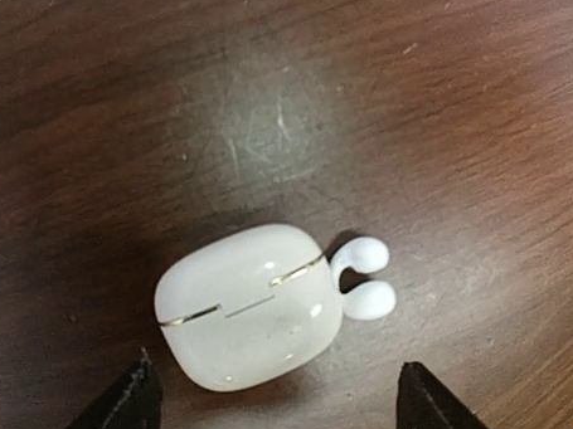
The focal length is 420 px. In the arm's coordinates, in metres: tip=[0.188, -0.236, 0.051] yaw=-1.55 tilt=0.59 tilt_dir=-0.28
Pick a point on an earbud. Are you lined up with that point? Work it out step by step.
Earbud: at (370, 301)
Going straight down, the gripper lands at: (263, 359)
Offset right in the picture ≈ 0.036 m
Offset up in the picture ≈ 0.014 m
Picture right, in the arm's axes = (cos(yaw), sin(yaw)) = (cos(-1.55), sin(-1.55)) = (0.021, -1.000)
Picture up, in the arm's axes = (-sin(yaw), cos(yaw)) = (1.000, 0.021)
Move = offset right × picture right + offset up × picture up = 0.036 × (0.021, -1.000) + 0.014 × (1.000, 0.021) = (0.015, -0.036) m
New position = tip + move = (0.188, -0.236) + (0.015, -0.036) = (0.203, -0.272) m
Distance to move = √(0.015² + (-0.036)²) = 0.039 m
Lined up (within 0.02 m)? 0.039 ≥ 0.02, so no
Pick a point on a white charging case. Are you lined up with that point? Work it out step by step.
White charging case: at (247, 307)
Going straight down, the gripper lands at: (263, 359)
Offset right in the picture ≈ -0.006 m
Offset up in the picture ≈ 0.016 m
Picture right, in the arm's axes = (cos(yaw), sin(yaw)) = (cos(-1.55), sin(-1.55)) = (0.021, -1.000)
Picture up, in the arm's axes = (-sin(yaw), cos(yaw)) = (1.000, 0.021)
Move = offset right × picture right + offset up × picture up = -0.006 × (0.021, -1.000) + 0.016 × (1.000, 0.021) = (0.016, 0.006) m
New position = tip + move = (0.188, -0.236) + (0.016, 0.006) = (0.204, -0.230) m
Distance to move = √(0.016² + 0.006²) = 0.017 m
Lined up (within 0.02 m)? 0.017 < 0.02, so yes
